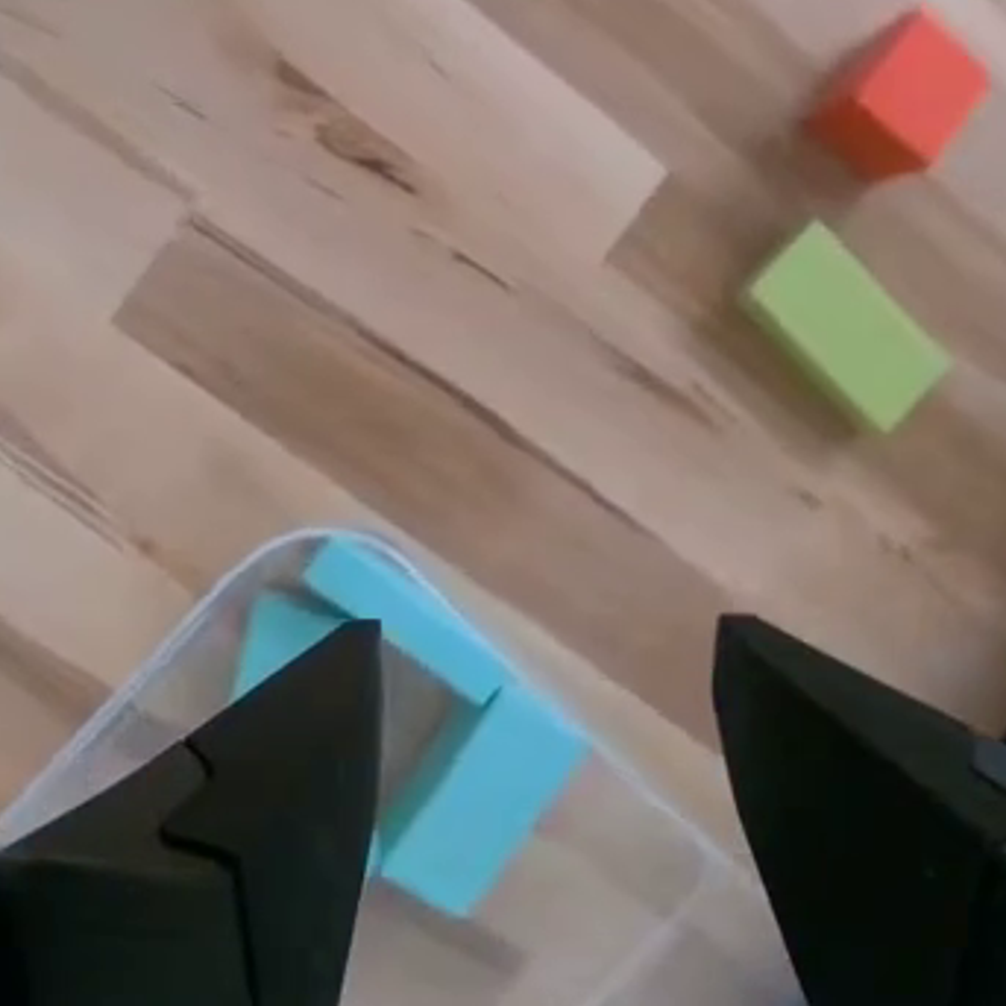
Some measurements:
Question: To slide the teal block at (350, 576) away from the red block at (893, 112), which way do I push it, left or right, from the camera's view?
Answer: left

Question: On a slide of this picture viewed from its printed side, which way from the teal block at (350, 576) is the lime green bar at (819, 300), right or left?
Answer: right

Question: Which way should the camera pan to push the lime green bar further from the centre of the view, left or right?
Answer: left

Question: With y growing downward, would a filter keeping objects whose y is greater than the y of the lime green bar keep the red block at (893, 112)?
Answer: no

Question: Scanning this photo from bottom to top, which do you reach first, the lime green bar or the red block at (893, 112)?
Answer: the lime green bar

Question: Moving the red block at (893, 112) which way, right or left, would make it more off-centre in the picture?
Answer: right

